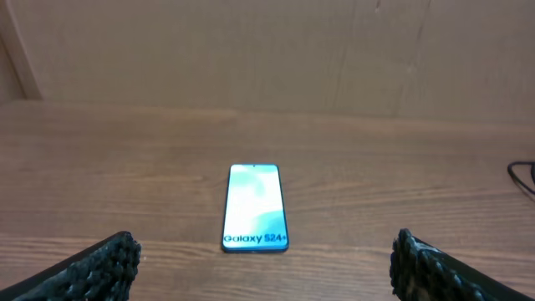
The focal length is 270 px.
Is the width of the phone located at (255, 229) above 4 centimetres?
Yep
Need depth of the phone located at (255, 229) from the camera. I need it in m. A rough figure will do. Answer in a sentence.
The distance from the camera to the phone located at (255, 229) is 0.31 metres.
